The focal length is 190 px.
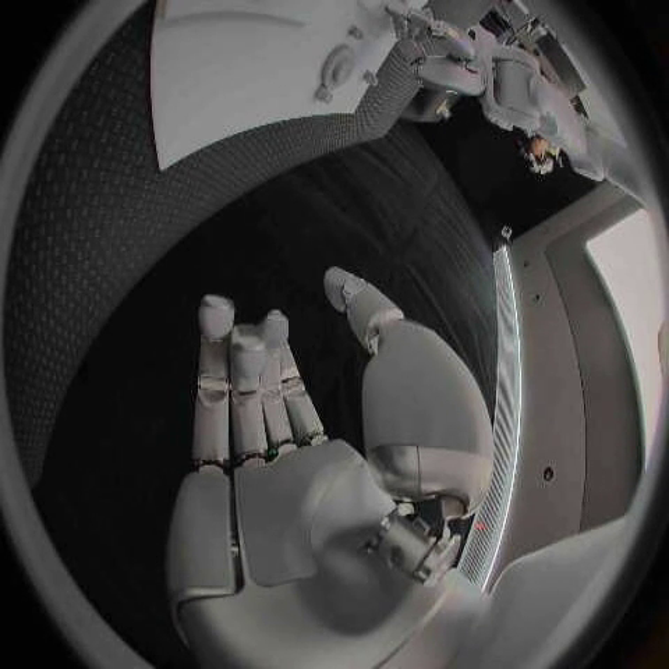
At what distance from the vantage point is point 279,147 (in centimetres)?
24.8

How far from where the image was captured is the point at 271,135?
21.2 cm

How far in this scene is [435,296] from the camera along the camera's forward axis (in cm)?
109.6

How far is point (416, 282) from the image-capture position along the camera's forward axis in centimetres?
103.8

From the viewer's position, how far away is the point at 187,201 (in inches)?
6.86

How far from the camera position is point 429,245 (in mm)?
1204

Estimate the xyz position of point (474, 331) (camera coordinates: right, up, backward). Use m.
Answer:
(1.172, 0.014, -1.247)

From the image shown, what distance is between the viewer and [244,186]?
25.6 cm

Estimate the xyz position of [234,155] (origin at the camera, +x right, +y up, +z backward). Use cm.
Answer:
(-12.5, 18.9, -18.8)

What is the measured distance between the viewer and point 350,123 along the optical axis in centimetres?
34.7

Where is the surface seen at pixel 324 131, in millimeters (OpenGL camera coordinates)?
(-10, 336, -306)

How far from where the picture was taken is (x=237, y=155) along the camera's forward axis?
0.192 metres

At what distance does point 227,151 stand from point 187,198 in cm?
6.9

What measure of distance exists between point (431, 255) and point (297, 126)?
4.060 feet
